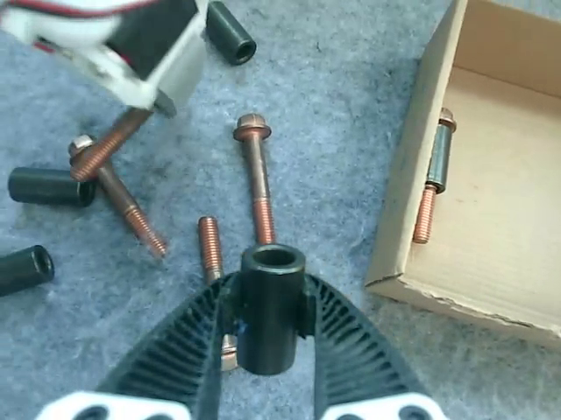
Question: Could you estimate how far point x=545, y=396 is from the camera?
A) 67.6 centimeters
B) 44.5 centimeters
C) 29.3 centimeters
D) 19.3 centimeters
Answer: D

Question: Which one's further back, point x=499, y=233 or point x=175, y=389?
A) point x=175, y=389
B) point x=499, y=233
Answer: B

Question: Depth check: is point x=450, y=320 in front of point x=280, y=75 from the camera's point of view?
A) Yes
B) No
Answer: A

